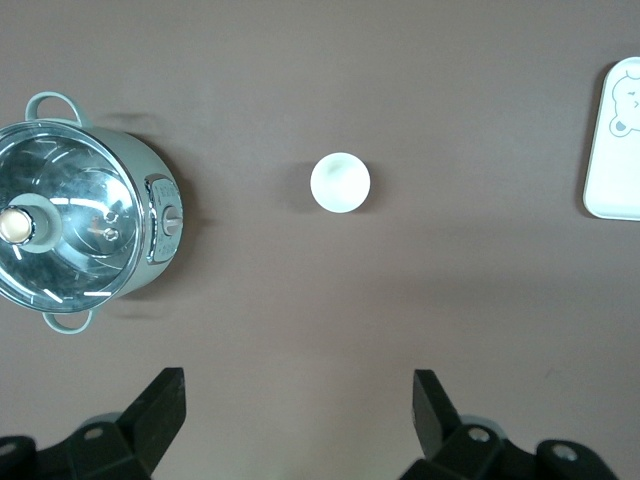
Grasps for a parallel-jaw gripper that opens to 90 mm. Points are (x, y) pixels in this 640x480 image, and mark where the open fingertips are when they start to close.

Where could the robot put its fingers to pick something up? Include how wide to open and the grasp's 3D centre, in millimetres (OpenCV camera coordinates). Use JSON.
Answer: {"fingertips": [[327, 152], [353, 212]], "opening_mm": 90, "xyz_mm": [24, -85, 538]}

